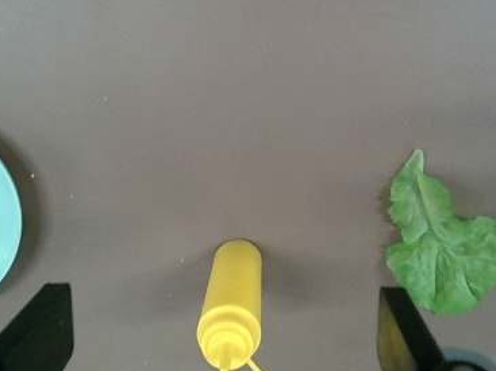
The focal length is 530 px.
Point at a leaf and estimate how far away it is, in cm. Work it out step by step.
Position in the image: (446, 248)
Edge pixels: (389, 200), (488, 292)
Span in pixels = √((488 − 389)² + (292 − 200)²) = 135 px
Physical span ≈ 13.7 cm
Depth = focal length × physical span / span in pixels = 530 × 13.7 / 135 = 53.8 cm
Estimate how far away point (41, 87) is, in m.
0.494
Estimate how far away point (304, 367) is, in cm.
53.6
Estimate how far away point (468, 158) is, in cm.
50.2
